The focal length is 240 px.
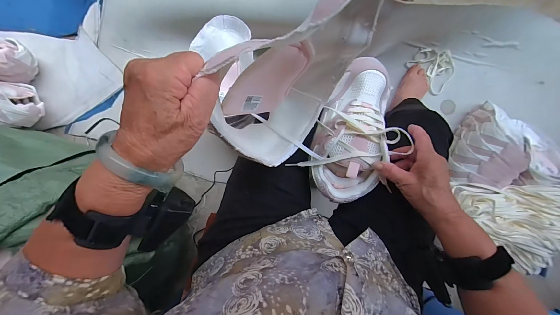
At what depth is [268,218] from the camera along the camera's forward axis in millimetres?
386

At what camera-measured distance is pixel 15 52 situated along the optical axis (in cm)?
73.2

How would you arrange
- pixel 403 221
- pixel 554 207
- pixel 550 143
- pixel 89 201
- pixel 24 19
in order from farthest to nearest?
pixel 24 19 → pixel 550 143 → pixel 554 207 → pixel 403 221 → pixel 89 201

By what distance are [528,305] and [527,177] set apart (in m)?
0.564

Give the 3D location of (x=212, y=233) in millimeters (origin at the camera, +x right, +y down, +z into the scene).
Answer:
(-110, 125, 392)

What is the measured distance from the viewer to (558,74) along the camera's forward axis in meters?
0.786

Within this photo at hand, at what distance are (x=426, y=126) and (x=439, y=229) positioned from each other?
196 mm

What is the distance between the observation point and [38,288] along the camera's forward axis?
187 millimetres

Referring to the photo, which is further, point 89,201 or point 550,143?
point 550,143

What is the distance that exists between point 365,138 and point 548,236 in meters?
0.591

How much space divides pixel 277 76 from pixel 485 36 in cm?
84.1

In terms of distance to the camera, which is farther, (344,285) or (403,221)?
(403,221)

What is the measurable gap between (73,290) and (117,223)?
0.071 meters

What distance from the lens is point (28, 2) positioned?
83.2cm

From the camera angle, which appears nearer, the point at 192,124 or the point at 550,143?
the point at 192,124

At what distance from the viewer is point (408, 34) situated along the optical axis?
70.5cm

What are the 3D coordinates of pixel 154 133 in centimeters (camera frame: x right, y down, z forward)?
(-9.0, -1.7, 17.2)

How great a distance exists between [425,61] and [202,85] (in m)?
0.843

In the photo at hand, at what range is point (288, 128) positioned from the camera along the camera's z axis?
335 millimetres

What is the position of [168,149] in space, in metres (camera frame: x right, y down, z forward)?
(-0.083, -0.006, 0.178)

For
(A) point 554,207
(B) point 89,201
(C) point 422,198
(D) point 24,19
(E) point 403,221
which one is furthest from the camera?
(D) point 24,19

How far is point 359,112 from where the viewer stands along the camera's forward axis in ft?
1.244

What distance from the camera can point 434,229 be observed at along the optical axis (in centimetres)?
30.9
